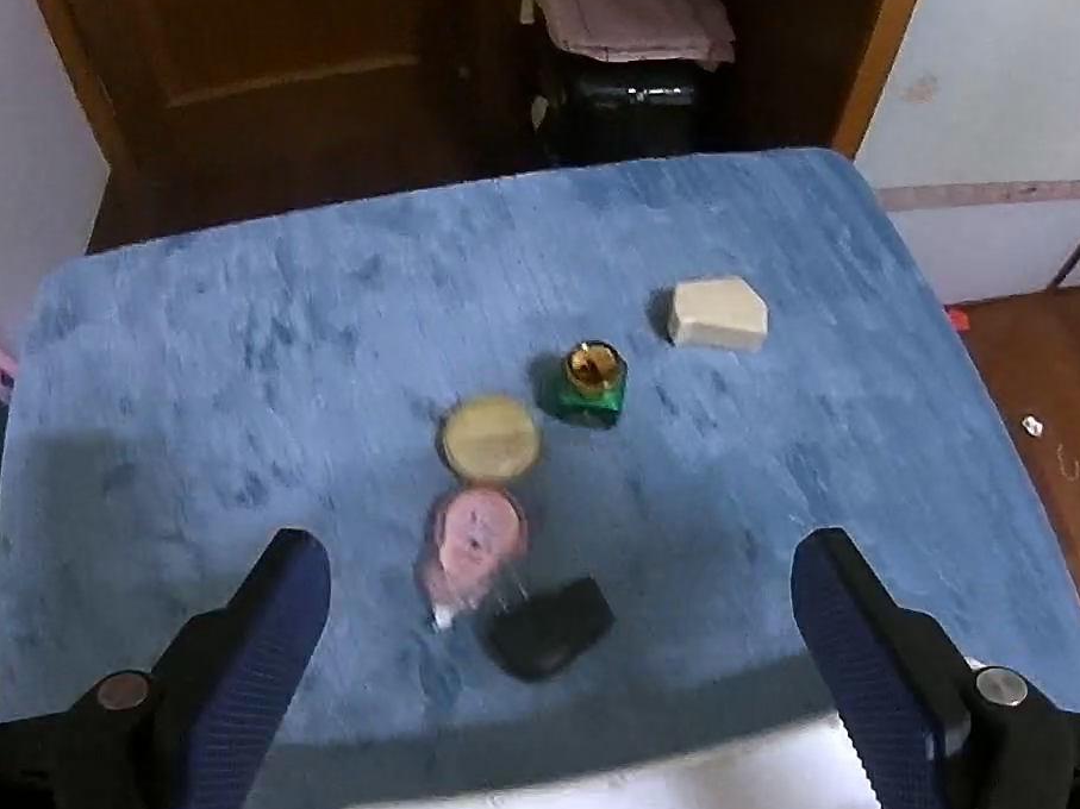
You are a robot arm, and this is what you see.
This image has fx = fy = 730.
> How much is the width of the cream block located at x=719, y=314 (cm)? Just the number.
4.4
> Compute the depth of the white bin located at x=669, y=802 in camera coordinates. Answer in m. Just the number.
0.301
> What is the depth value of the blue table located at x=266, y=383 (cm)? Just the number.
41.9
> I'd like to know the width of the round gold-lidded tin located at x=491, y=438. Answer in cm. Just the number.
5.7
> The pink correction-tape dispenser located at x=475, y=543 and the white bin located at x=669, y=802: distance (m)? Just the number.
0.164
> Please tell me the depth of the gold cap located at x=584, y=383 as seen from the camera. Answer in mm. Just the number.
387
